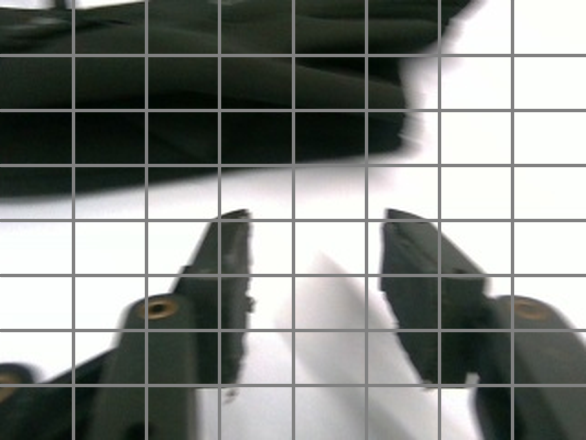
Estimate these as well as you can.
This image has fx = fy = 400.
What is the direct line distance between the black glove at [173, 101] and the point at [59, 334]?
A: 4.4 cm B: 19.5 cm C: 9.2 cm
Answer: C
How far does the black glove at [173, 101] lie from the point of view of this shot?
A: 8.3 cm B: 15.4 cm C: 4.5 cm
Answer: B
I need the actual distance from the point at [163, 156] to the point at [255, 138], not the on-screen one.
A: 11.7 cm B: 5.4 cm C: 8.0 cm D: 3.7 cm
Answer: D
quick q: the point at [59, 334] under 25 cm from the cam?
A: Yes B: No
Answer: A
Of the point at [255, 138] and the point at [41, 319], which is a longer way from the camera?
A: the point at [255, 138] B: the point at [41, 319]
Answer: A
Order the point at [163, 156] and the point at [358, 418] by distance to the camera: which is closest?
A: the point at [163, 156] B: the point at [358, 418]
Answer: B
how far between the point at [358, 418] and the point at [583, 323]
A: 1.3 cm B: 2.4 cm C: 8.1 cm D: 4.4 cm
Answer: C
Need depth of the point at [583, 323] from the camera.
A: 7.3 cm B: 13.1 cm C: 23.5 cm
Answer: B
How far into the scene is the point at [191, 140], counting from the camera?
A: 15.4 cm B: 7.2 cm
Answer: A
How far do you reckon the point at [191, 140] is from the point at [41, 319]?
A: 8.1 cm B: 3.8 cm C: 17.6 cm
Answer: A
